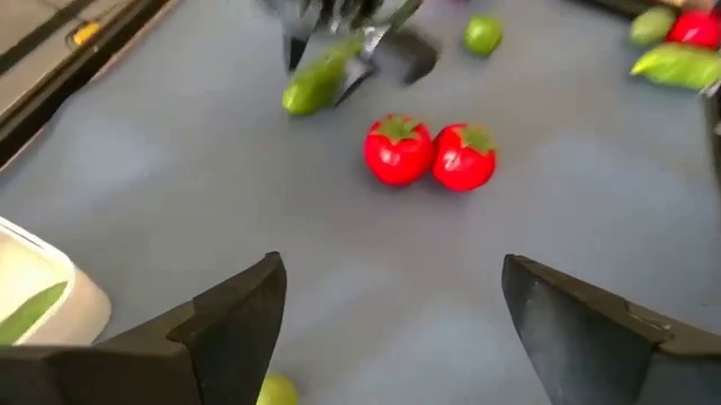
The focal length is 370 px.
depth of pixel (109,188)
(in cm)
Answer: 33.2 centimetres from the camera.
depth of pixel (89,259)
(in cm)
Answer: 30.4 centimetres from the camera.
depth of pixel (68,336)
(in cm)
Answer: 24.6 centimetres from the camera.
depth of pixel (318,252)
(in cm)
Answer: 33.6 centimetres from the camera.
depth of pixel (243,342)
(in cm)
Answer: 7.7 centimetres from the camera.
depth of pixel (256,365)
(in cm)
Answer: 8.4 centimetres from the camera.
Tell me the distance from the viewpoint to pixel (402,108). (in cm)
Answer: It's roughly 42.6 centimetres from the lens.
